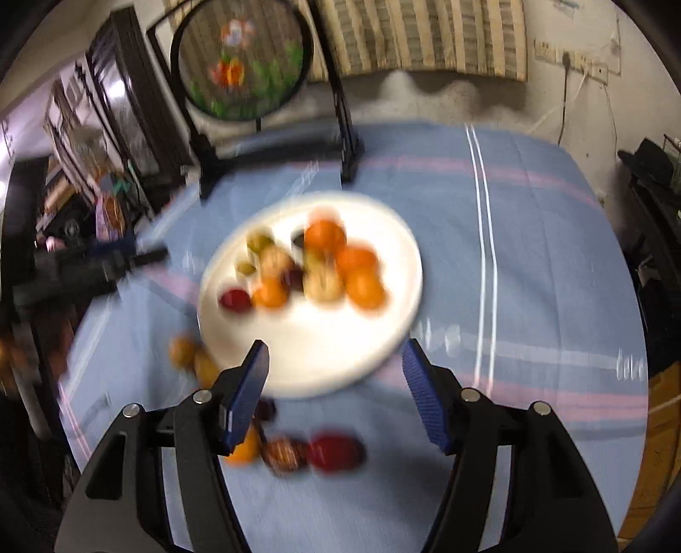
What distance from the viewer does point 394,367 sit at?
221mm

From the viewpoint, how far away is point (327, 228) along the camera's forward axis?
27.1cm

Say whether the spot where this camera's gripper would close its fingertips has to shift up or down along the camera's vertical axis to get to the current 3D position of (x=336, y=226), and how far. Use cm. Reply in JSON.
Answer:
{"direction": "up", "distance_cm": 9.1}

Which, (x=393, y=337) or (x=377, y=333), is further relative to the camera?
(x=377, y=333)

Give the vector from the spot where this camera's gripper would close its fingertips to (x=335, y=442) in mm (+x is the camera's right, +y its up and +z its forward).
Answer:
(-3, -85, 37)

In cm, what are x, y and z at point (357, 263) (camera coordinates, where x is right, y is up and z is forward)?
(2.0, 1.4, 25.9)

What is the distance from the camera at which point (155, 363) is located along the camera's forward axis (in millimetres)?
278

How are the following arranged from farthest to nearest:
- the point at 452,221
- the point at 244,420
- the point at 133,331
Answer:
the point at 133,331, the point at 452,221, the point at 244,420

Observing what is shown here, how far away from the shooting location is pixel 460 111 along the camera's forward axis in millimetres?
783

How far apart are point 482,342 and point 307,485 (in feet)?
0.66

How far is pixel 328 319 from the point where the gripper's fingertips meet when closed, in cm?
13.7

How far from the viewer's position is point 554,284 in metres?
0.21

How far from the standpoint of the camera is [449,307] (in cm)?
23.9

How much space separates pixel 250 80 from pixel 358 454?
54.9cm

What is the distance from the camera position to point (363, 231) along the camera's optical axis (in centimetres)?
31.7

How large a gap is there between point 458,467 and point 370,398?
0.569 ft

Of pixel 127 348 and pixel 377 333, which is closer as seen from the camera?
pixel 377 333

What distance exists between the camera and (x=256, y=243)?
1.037ft

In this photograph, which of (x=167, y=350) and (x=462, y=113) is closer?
(x=167, y=350)

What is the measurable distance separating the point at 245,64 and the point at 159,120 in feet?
4.28

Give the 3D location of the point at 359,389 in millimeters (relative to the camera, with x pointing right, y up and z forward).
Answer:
(20, -99, 216)

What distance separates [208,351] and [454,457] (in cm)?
25.2

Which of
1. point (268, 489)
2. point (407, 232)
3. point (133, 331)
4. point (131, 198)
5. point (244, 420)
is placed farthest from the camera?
point (131, 198)

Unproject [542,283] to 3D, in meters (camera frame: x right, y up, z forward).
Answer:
(0.218, -0.006, 0.216)

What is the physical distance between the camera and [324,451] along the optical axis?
0.528 feet

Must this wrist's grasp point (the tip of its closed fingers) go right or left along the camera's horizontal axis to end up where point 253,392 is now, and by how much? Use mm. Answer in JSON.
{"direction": "left", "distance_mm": 33}

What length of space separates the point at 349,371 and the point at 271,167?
1.585 ft
